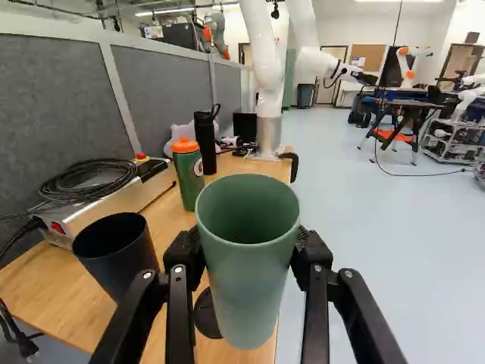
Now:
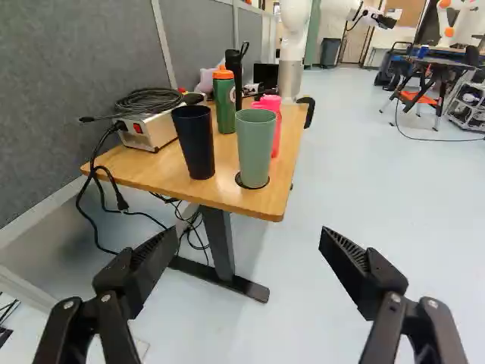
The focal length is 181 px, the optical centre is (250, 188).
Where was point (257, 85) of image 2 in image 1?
[235, 139]
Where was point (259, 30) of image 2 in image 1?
[238, 81]
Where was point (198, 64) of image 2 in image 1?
[169, 121]
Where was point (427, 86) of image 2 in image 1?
[401, 126]
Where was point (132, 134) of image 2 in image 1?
[53, 233]
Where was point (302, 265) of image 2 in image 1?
hidden
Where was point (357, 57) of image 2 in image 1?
[329, 98]
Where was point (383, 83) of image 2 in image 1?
[356, 121]
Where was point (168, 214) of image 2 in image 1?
hidden
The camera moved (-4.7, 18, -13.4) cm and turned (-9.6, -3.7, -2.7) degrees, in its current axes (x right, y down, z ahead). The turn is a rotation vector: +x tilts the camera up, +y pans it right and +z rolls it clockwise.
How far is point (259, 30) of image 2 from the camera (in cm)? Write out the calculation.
In image 1: (238, 81)
Lens distortion: small
Without the rotation = (238, 81) rotated by (9.6, 3.7, 2.7) degrees = (255, 35)
Parallax in y = 35 − 30 = 5 px, too small to triangulate
Depth ≈ 183.2 cm
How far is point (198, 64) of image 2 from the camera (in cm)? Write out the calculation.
In image 1: (169, 121)
Lens distortion: small
Without the rotation = (169, 121) rotated by (9.6, 3.7, 2.7) degrees = (181, 82)
Parallax in y = 82 − 64 = 18 px
Pixels from centre = 82 − 188 = -106 px
Depth = (focal length × move down − pixels from centre × move ahead) ÷ parallax = (181 × 18 − (-106) × (-13.4)) ÷ 18 = (3258 − 1420.4) ÷ 18 = 1837.6 ÷ 18 = 102.1 cm
